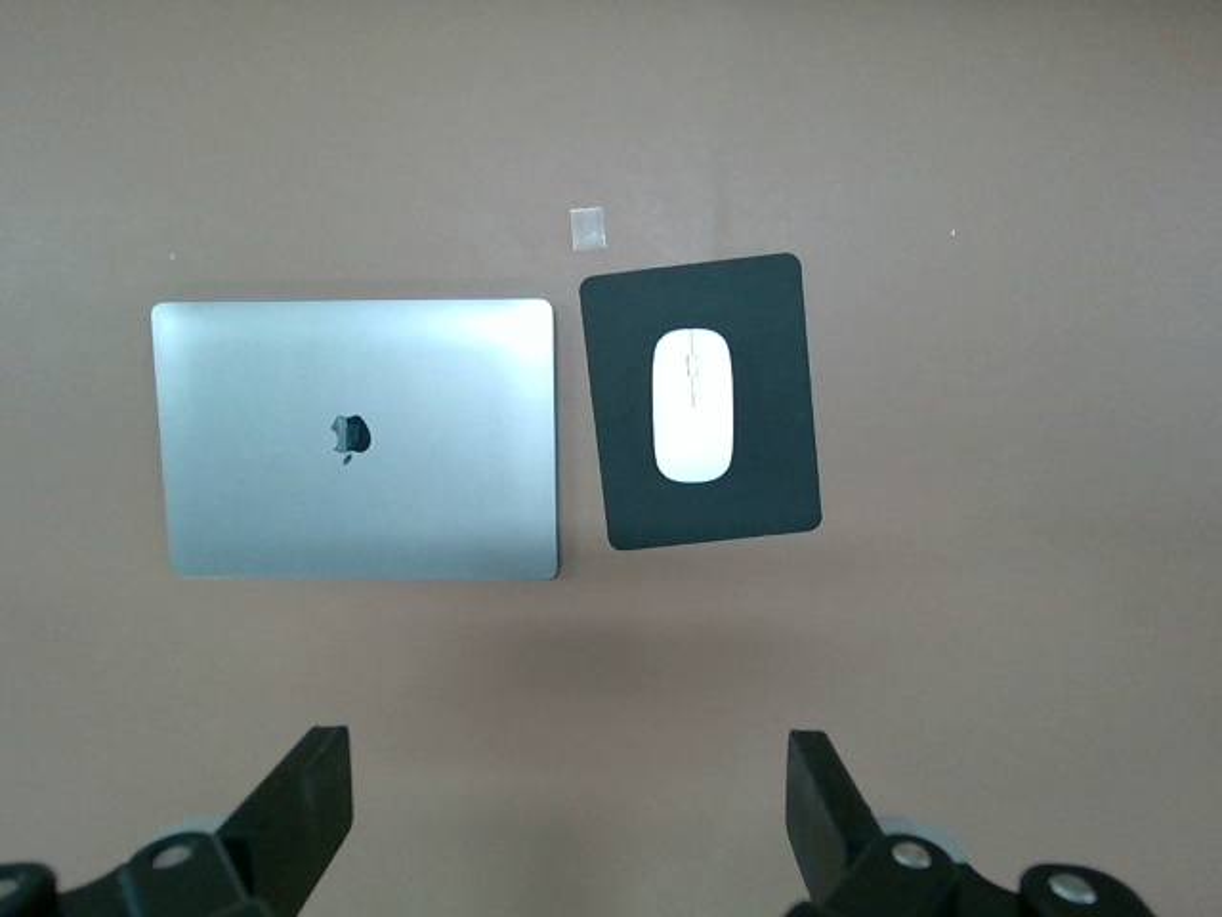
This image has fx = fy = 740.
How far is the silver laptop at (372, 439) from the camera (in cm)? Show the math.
Physical size ≈ 30.2 cm
Edges: (161, 439), (554, 439)
Apparent size = 554 − 161 = 393 px
Depth = focal length × physical size ÷ apparent size = 740 × 30.2 ÷ 393 = 56.9 cm
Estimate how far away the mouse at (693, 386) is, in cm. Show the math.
Physical size ≈ 11.4 cm
Edges: (693, 329), (693, 482)
Apparent size = 482 − 329 = 153 px
Depth = focal length × physical size ÷ apparent size = 740 × 11.4 ÷ 153 = 55.1 cm
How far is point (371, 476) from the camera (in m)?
0.558
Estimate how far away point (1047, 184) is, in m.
0.525
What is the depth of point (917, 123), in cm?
52.4
